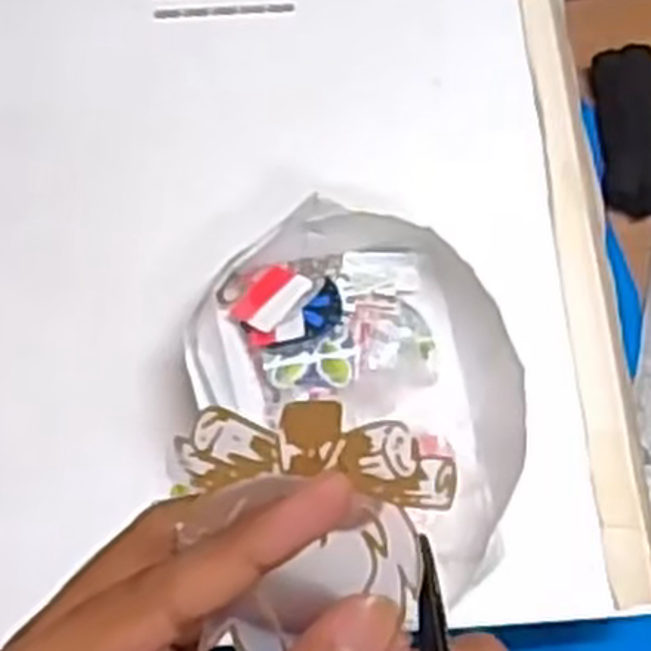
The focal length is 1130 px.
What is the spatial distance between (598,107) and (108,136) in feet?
1.252

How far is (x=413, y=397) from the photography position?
57.7cm

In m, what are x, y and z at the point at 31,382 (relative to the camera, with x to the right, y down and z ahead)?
(-0.156, 0.030, 0.596)

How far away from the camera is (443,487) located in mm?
260

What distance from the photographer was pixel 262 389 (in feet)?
1.904

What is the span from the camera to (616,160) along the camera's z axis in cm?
82.5

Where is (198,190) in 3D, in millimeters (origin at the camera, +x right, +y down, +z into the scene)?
(-72, -76, 635)

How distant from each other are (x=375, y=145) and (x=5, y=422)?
0.255 meters

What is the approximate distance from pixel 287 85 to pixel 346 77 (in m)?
0.034

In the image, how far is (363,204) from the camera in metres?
0.634

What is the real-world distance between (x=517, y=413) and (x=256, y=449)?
0.311 meters

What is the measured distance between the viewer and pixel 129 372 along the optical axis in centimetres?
60.1

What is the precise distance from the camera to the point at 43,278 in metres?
0.615

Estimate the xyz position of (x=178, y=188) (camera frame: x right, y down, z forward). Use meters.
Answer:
(-0.083, -0.077, 0.635)

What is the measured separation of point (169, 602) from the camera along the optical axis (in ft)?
0.817

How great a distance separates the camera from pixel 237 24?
0.667m

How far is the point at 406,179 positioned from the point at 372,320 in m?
0.094

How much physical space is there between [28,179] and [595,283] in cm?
31.9

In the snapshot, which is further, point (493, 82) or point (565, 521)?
point (493, 82)
